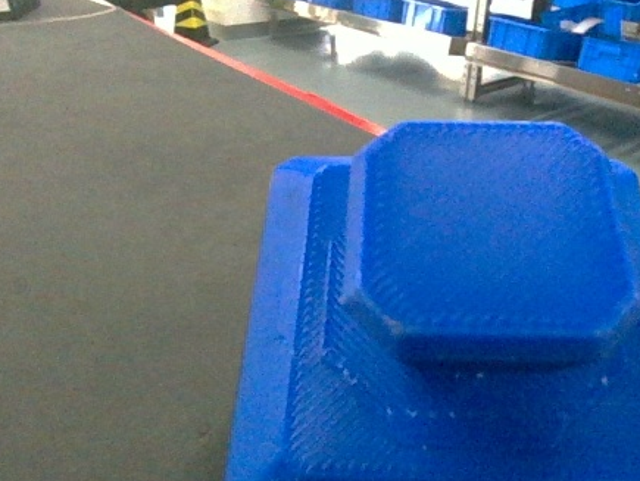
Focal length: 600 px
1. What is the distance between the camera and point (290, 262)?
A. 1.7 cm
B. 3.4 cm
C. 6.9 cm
C
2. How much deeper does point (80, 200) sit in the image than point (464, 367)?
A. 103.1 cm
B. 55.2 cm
B
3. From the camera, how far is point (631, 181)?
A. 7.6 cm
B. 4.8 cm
A
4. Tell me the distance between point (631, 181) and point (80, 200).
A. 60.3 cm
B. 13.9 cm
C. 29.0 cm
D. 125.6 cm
A
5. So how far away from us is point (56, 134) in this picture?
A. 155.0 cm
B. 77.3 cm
B
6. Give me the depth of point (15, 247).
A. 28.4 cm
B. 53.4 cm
B
